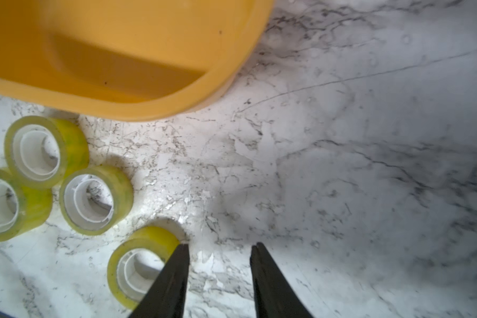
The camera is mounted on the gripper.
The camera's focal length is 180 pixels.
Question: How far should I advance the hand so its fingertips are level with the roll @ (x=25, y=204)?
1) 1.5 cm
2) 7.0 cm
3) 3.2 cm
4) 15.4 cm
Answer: 3) 3.2 cm

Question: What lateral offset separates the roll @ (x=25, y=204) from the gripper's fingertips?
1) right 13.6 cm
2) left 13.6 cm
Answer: 2) left 13.6 cm

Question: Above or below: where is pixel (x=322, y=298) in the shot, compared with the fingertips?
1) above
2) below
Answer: 2) below

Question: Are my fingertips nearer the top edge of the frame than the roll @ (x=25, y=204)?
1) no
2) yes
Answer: 1) no

